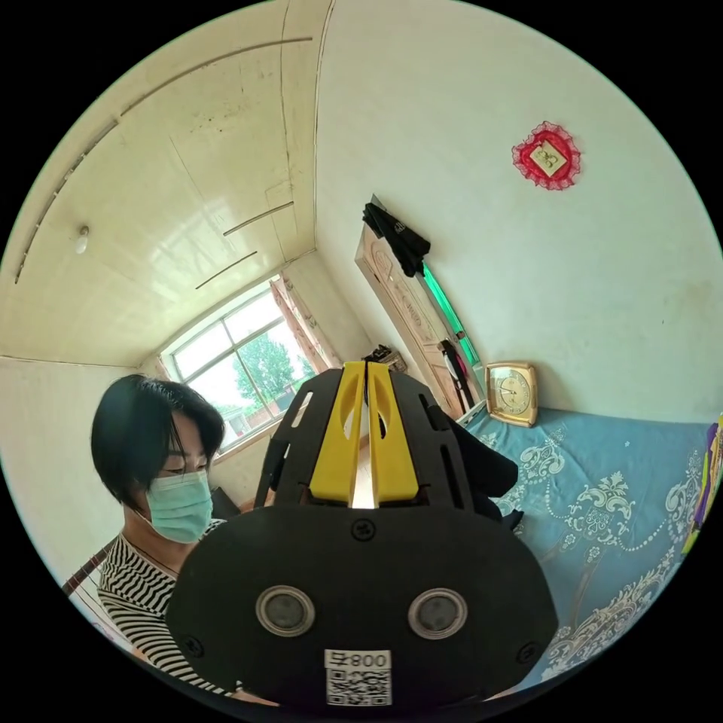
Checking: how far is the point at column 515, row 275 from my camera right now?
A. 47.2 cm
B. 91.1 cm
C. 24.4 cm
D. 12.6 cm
B
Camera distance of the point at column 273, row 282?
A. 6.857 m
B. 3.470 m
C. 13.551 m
B
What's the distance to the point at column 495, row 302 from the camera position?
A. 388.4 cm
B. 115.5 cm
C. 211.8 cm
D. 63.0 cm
B
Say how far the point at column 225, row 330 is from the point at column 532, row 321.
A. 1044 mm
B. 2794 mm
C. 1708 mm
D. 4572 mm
D
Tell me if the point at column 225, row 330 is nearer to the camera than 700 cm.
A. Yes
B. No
A
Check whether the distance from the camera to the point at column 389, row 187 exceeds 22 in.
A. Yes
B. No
A
